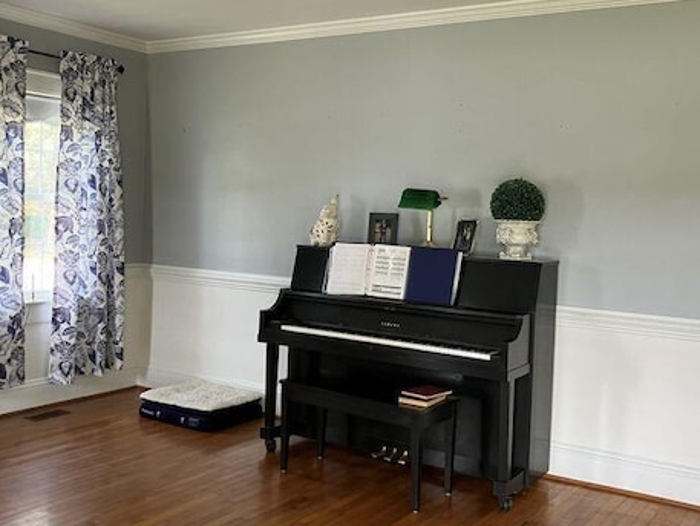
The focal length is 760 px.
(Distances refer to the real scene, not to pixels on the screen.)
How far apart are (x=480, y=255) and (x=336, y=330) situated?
883mm

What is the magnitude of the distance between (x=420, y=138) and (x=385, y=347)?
1.27m

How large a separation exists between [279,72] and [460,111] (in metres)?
1.30

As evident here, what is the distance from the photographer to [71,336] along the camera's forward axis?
15.8 feet

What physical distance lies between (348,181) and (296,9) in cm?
103

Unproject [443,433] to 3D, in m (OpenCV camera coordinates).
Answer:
(0.47, 0.85, 3.87)

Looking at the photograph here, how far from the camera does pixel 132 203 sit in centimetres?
537

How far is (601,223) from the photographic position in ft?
12.3

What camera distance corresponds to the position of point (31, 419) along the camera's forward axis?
181 inches

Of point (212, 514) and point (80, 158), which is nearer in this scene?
point (212, 514)

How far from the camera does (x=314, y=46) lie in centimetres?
462

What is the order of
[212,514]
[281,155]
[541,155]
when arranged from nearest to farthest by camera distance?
[212,514] < [541,155] < [281,155]

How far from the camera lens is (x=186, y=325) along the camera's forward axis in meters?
5.31

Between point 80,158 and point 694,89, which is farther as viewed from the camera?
point 80,158

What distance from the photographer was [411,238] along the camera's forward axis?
170 inches

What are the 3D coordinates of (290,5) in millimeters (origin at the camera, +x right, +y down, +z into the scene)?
(-328, -1412, 4130)

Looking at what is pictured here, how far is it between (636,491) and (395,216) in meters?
1.81

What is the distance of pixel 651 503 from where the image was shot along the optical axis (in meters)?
3.60

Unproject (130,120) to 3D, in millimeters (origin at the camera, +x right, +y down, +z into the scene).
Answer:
(-1526, -993, 5281)

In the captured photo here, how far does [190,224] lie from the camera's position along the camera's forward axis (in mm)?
5266

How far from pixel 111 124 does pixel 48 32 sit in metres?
0.68

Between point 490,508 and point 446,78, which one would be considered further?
point 446,78

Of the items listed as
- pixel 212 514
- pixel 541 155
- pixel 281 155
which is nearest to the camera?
pixel 212 514
